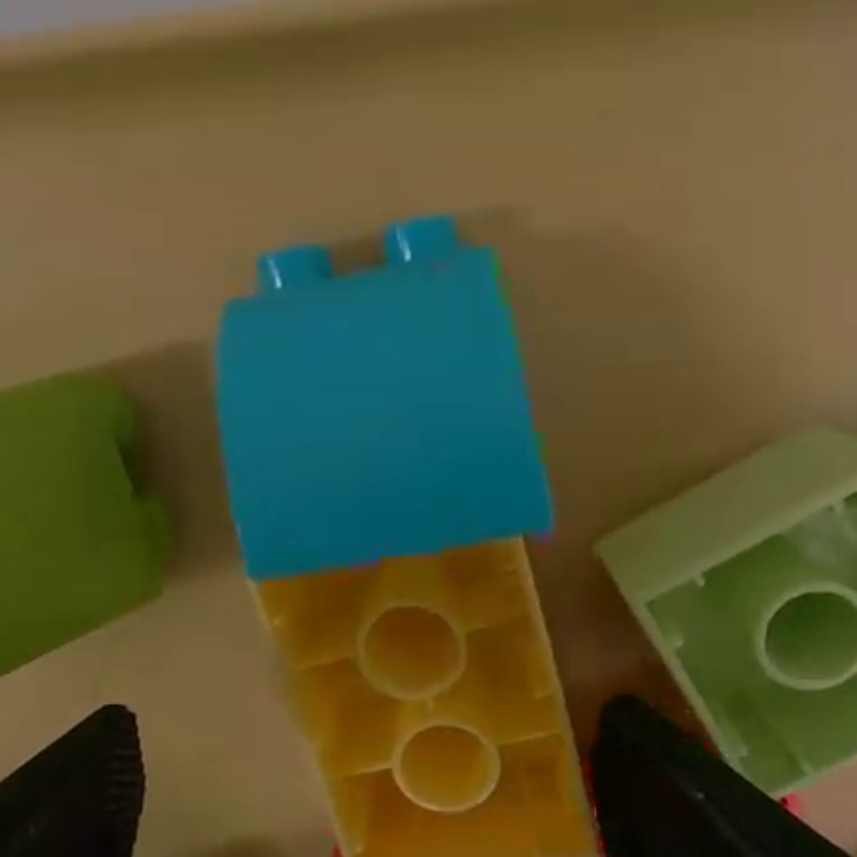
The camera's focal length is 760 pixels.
Which side of the image would the blue block at column 373, row 404 move toward on its way to the light-brown tray at column 717, row 192, the left or the right?
right
Pick the one farther from the gripper's fingertips: the pale green block at column 794, row 587 or the hollow yellow plastic block at column 429, row 699?
pale green block
can you tell me if the blue block at column 373, row 404 is down or up from the pale green block at column 794, row 587 in the picture?
up
To steer the gripper toward the light-brown tray at column 717, row 192, which vertical direction in the image is correct?
up
